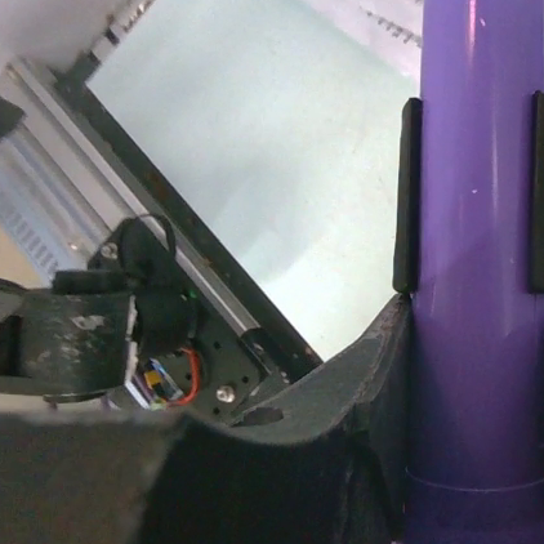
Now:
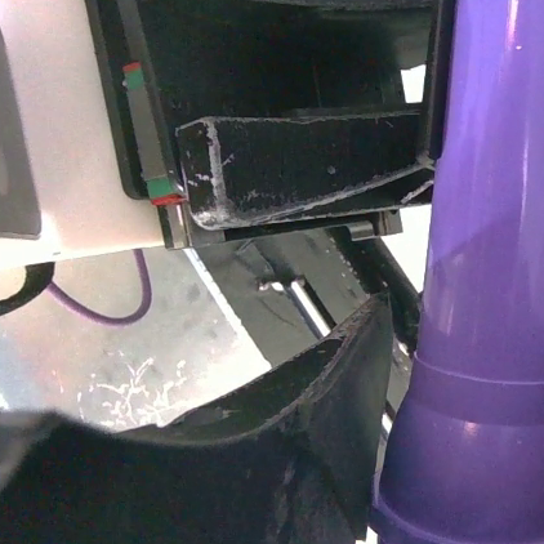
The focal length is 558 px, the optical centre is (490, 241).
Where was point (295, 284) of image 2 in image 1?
hidden
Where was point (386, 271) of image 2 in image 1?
hidden
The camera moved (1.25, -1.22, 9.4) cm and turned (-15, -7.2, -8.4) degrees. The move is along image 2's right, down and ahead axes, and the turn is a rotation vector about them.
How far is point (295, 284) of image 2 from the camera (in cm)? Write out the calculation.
Same point in image 1: hidden, so can't triangulate
Depth ≈ 42.5 cm
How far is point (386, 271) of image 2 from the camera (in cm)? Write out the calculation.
Same point in image 1: hidden, so can't triangulate
Depth ≈ 40.3 cm
